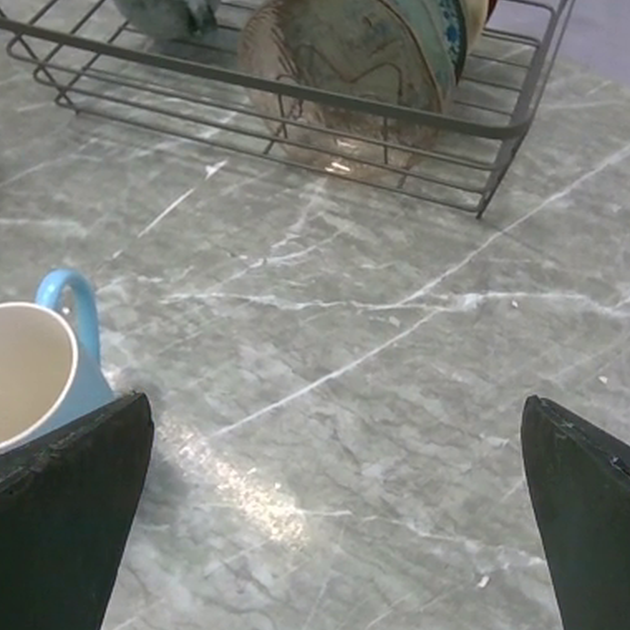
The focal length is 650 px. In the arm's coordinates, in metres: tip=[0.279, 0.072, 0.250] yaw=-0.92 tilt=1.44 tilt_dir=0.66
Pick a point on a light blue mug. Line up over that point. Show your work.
Light blue mug: at (9, 375)
Where the gripper would land: (359, 602)
Error right in the image ≈ -0.193 m
Error up in the image ≈ 0.104 m
Image right, in the arm's axes = (cos(yaw), sin(yaw)) = (cos(-0.92), sin(-0.92)) = (0.606, -0.796)
Image up, in the arm's axes = (-sin(yaw), cos(yaw)) = (0.796, 0.606)
Move = error right × image right + error up × image up = -0.193 × (0.606, -0.796) + 0.104 × (0.796, 0.606) = (-0.034, 0.217) m
Target = tip + move = (0.279, 0.072) + (-0.034, 0.217) = (0.245, 0.289) m
Distance to move = √((-0.034)² + 0.217²) = 0.220 m
Lined up before the move (within 0.02 m)? 0.220 ≥ 0.02, so no
